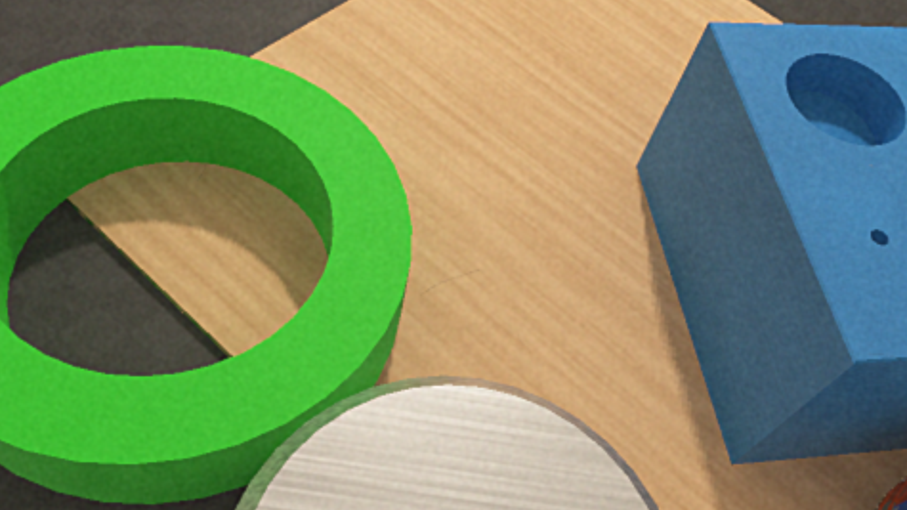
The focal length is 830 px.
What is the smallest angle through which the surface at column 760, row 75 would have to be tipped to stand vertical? 90°
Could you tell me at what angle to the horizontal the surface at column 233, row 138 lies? 90°
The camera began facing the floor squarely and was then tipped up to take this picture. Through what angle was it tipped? 35°
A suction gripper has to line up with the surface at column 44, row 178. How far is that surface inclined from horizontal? 90°
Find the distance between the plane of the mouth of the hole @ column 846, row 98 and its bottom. 0.012 m
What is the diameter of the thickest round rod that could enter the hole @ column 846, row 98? 0.030 m
